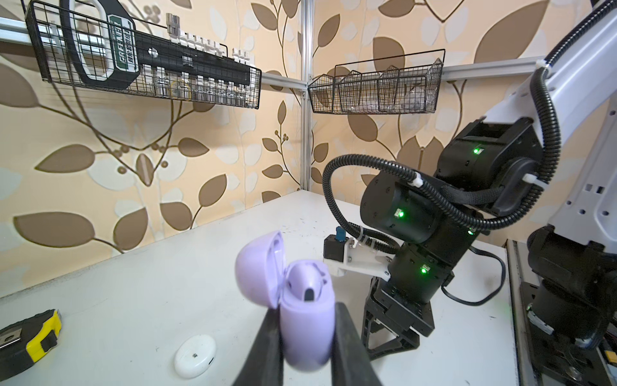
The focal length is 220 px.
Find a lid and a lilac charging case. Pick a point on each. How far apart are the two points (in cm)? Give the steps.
Lid: pixel (260, 260), depth ≈ 8.3 cm
Lilac charging case: pixel (294, 287), depth ≈ 8.1 cm
Gap in the image plane ≈ 1.6 cm
Depth gap = 8.3 - 8.1 = 0.2 cm
Distance = √(gap in the image plane² + depth gap²) = √(1.6² + 0.2²) = 1.6 cm
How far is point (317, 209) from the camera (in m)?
0.750
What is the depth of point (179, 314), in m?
0.351
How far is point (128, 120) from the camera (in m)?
0.489
